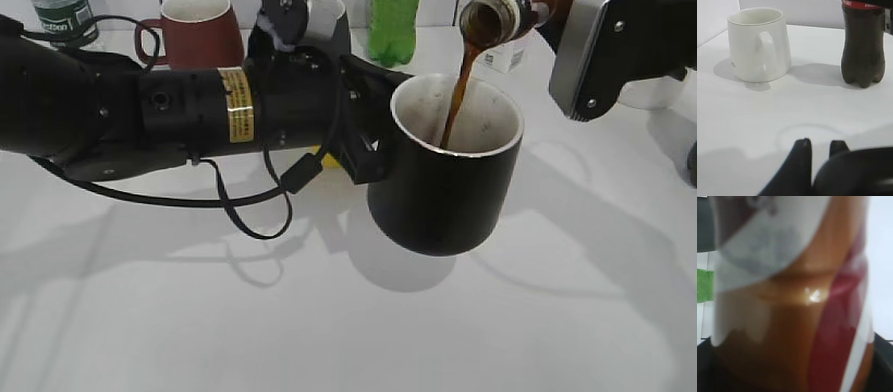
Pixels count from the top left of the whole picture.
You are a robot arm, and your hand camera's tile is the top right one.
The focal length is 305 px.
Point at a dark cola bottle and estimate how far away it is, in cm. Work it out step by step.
Pixel: (862, 43)
Edges: (844, 46), (883, 46)
Size in pixels = 883 - 844 = 39 px
Physical size ~ 5.2 cm
Distance = focal length * physical size / size in pixels = 305 * 5.2 / 39 = 40.7 cm
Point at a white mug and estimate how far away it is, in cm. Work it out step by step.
Pixel: (758, 43)
Edges: (729, 48), (788, 41)
Size in pixels = sqrt((788 - 729)**2 + (48 - 41)**2) = 59 px
Physical size ~ 8.5 cm
Distance = focal length * physical size / size in pixels = 305 * 8.5 / 59 = 43.9 cm
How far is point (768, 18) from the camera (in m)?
0.47
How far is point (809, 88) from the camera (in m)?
0.43
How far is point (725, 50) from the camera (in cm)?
55.0
